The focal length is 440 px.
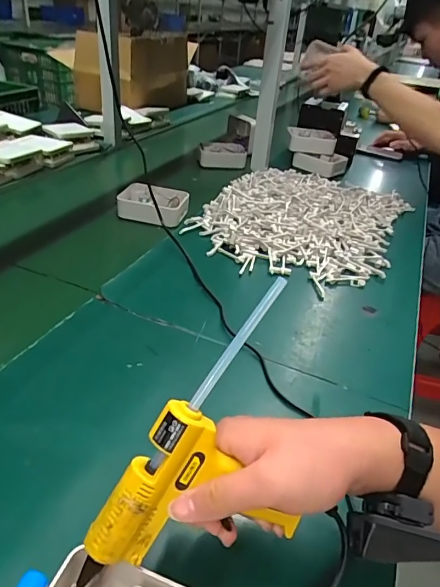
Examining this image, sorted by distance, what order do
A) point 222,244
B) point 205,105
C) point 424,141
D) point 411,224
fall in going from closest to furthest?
1. point 222,244
2. point 411,224
3. point 424,141
4. point 205,105

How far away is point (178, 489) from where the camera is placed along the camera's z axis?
0.293m

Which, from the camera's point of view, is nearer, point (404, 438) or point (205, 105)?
point (404, 438)

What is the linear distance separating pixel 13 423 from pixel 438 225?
1.313 meters

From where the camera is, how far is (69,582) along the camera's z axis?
1.013 ft

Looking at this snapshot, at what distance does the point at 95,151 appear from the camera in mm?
1214

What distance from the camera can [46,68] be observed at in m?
2.507

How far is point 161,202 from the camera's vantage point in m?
0.890

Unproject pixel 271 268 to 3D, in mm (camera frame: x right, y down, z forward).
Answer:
(88, -42, 745)

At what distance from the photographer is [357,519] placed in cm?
30.2

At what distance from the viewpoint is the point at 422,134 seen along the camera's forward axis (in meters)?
1.065

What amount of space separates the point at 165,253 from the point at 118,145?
70.2 cm

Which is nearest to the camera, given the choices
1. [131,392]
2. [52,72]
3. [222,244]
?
[131,392]

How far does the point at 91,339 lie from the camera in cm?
55.2

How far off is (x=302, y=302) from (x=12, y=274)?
0.452m

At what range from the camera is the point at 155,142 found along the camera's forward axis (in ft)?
5.078

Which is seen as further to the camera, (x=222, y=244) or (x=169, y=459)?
(x=222, y=244)

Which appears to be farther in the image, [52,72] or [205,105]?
[52,72]

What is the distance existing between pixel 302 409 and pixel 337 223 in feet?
1.646

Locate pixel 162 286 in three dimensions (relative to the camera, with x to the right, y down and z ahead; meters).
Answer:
(-0.086, -0.010, 0.660)

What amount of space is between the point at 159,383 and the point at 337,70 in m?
0.982

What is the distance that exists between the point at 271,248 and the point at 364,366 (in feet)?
0.970

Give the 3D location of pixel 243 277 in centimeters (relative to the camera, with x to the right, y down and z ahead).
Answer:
(3.9, -2.7, 72.5)
